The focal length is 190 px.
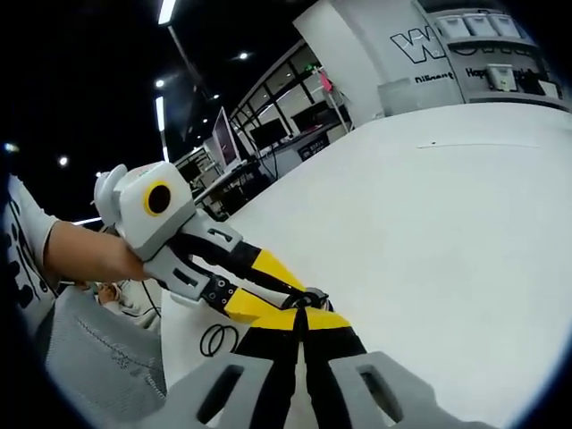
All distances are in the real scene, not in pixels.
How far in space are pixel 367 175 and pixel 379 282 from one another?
0.23 m

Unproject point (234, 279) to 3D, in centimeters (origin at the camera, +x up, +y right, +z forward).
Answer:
(-8.5, -8.6, 25.2)

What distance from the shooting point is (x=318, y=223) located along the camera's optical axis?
0.27 meters

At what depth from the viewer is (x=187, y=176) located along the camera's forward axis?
9.831ft

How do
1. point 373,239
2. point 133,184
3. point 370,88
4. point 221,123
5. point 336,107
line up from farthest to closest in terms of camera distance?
1. point 336,107
2. point 370,88
3. point 221,123
4. point 373,239
5. point 133,184

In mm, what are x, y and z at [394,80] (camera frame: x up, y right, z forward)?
(1709, 1229, 1622)

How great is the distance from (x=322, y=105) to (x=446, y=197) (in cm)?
316.1

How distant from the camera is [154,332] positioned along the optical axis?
0.54m

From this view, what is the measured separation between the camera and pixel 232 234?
0.16 meters

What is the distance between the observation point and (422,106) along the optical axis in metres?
1.38

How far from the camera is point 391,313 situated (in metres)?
0.11

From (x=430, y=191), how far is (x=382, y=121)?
784 millimetres

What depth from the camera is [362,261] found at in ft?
0.55

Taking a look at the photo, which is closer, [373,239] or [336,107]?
[373,239]

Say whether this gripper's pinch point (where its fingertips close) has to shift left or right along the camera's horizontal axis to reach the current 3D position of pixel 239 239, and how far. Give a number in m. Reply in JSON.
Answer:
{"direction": "left", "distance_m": 0.052}

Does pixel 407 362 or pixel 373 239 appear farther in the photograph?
pixel 373 239

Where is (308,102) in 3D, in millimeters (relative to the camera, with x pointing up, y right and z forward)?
(2275, 273, 3168)

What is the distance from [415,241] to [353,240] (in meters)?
0.07

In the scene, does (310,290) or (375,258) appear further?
(375,258)

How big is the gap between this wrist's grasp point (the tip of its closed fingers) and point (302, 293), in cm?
1.5

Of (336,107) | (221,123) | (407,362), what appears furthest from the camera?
(336,107)

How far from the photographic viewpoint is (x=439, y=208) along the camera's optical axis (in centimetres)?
16.1

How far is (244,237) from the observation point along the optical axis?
36.3cm

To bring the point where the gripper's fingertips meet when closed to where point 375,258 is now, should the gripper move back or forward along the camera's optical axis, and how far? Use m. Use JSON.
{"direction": "forward", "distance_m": 0.036}

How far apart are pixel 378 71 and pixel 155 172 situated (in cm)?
257.3

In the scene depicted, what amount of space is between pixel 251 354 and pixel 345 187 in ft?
1.01

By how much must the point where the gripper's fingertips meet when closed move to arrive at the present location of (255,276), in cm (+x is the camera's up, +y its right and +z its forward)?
(1.6, -3.6, 2.0)
